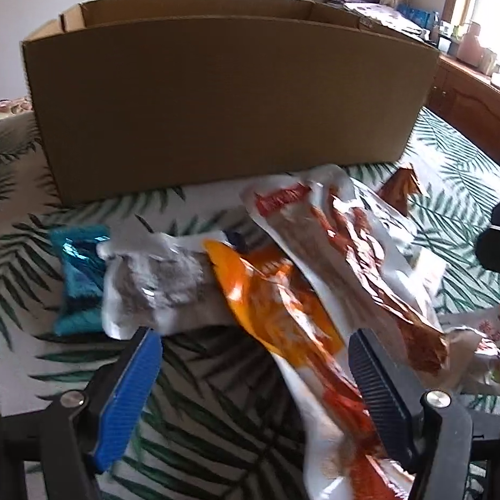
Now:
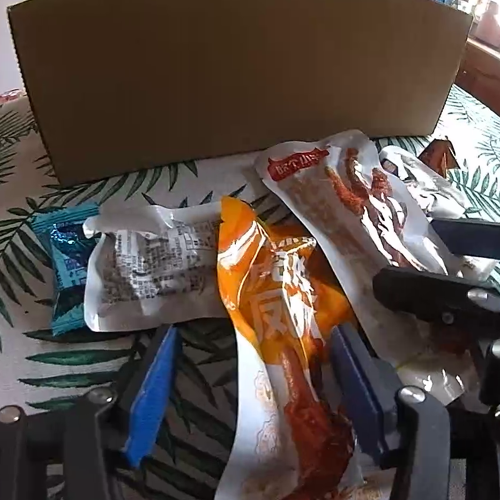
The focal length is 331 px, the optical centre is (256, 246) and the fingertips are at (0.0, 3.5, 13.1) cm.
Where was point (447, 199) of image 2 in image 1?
[398, 227]
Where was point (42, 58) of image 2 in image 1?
[54, 93]
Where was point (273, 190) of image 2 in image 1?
[261, 225]
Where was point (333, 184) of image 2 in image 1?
[319, 223]
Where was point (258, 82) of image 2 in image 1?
[242, 119]
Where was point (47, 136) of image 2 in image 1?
[52, 161]
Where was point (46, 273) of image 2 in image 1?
[51, 283]
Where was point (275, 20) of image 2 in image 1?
[261, 65]
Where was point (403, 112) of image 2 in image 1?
[373, 143]
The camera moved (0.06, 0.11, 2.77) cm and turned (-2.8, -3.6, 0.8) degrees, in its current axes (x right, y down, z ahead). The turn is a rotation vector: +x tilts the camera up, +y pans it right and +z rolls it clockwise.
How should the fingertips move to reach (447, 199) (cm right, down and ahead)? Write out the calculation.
In image 1: (398, 227)
Lens distortion: too large to triangulate
Estimated depth: about 17.7 cm
Right of the camera: about 11.7 cm
Down from the camera: about -2.9 cm
From the fingertips = (right, down, depth) - fingertips = (11.7, -2.9, 17.7) - (0.0, 3.5, 13.1) = (11.7, -6.4, 4.6) cm
Would the fingertips close on that exact spot? no
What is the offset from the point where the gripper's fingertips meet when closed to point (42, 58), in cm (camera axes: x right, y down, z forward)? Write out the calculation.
In image 1: (54, 93)
Lens distortion: too large to triangulate
Estimated depth: about 11.7 cm
Right of the camera: about -10.6 cm
Down from the camera: about -9.3 cm
From the fingertips = (right, down, depth) - fingertips = (-10.6, -9.3, 11.7) - (0.0, 3.5, 13.1) = (-10.6, -12.8, -1.4) cm
Would the fingertips close on that exact spot? no
